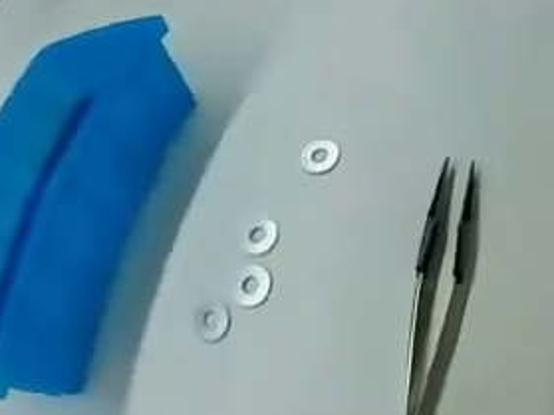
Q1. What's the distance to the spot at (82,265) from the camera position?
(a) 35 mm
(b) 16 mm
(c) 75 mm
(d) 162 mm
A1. (d) 162 mm

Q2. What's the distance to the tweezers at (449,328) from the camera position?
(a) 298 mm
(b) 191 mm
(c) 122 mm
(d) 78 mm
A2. (c) 122 mm

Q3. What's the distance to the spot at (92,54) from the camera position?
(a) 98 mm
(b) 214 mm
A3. (b) 214 mm

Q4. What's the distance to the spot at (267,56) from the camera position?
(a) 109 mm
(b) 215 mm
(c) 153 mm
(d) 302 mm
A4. (b) 215 mm

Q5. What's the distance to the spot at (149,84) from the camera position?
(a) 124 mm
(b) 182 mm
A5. (b) 182 mm

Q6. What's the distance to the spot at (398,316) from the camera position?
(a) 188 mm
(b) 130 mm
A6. (b) 130 mm

